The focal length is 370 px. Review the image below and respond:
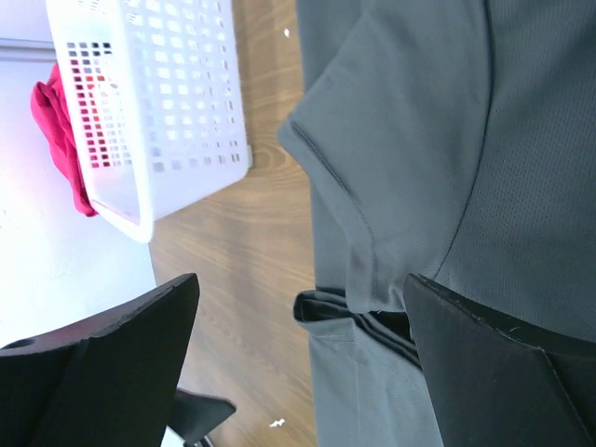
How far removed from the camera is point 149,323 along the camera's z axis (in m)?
0.10

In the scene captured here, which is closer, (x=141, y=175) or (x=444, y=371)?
(x=444, y=371)

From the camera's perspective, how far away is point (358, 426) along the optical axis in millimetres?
245

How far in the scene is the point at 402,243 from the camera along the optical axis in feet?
0.64

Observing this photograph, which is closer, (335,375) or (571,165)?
(571,165)

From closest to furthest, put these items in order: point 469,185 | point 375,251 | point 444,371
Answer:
point 444,371 → point 469,185 → point 375,251

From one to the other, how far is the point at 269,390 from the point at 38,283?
0.59m

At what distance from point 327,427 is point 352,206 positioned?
0.18m

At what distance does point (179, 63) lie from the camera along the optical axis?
24.9 cm

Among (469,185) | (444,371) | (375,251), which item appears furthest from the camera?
(375,251)

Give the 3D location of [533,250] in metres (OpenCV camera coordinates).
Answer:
(0.090, 0.014, 0.137)

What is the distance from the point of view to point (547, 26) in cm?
11.9

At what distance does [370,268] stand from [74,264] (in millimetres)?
739

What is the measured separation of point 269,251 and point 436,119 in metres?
0.19

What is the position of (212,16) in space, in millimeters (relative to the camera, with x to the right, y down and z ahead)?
(-63, -146, 269)

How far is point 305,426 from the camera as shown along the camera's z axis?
1.044 ft

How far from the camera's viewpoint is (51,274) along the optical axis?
28.31 inches

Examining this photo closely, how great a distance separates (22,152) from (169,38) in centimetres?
59.8

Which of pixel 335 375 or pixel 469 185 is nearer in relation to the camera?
pixel 469 185

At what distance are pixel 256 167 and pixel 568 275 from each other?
0.23 m

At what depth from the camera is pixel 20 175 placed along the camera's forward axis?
0.67 m

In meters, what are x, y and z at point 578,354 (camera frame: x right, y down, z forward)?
(0.046, 0.023, 0.059)

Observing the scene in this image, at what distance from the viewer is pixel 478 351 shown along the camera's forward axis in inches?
3.51
